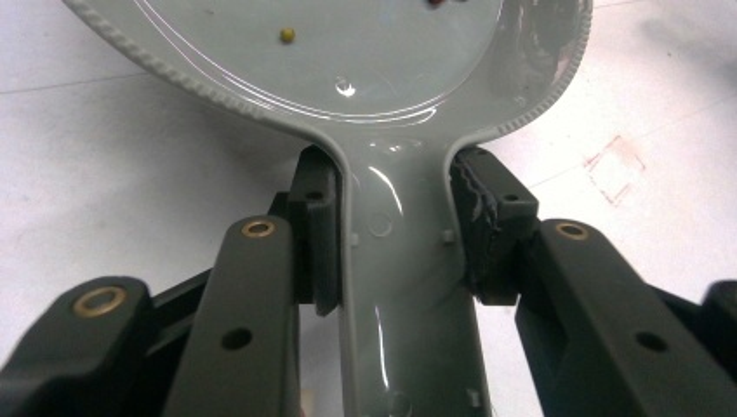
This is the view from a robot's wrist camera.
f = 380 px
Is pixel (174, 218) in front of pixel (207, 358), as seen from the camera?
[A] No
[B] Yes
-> [A]
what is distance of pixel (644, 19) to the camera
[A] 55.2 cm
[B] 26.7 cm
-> [B]
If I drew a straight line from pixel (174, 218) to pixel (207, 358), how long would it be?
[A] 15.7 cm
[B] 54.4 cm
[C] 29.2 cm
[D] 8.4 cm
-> [D]
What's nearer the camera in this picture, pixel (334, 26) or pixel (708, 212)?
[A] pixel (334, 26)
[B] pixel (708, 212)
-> [A]
